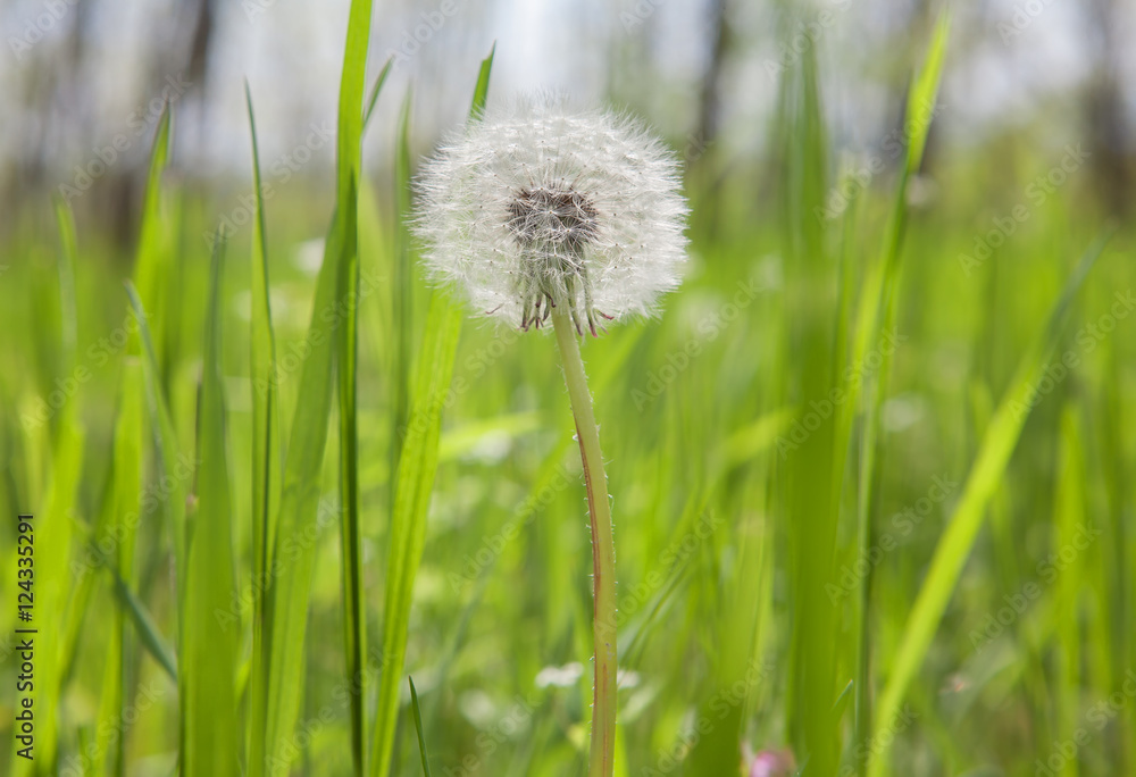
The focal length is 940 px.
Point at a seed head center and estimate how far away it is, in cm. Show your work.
Position in the image: (553, 219)
Endpoints: (509, 209), (598, 230)
Size in pixels = √((598 - 509)² + (230 - 209)²) = 91 px
True size ≈ 1.5 cm
Depth = focal length × true size / size in pixels = 940 × 1.5 / 91 = 15.5 cm
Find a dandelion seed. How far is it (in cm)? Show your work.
Position in the image: (554, 215)
Endpoints: (420, 197), (684, 235)
Size in pixels = √((684 - 420)² + (235 - 197)²) = 267 px
True size ≈ 4.5 cm
Depth = focal length × true size / size in pixels = 940 × 4.5 / 267 = 15.8 cm
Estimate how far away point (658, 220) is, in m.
0.163
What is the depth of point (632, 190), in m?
0.160
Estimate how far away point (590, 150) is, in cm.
16.0
